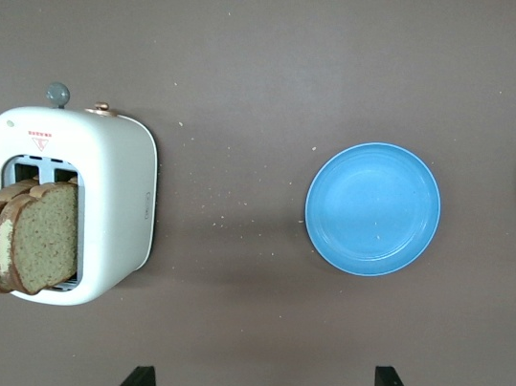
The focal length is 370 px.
(1) Drag the slice at pixel [36, 225] horizontally toward the nearest side edge of the frame. Which of its sides is at the front, right or left?
Solution: left
(2) If the items were numbered upward starting from the bottom of the picture, which of the toaster at pixel [97, 145] or the slice at pixel [36, 225] gets the larger number?
Solution: the toaster
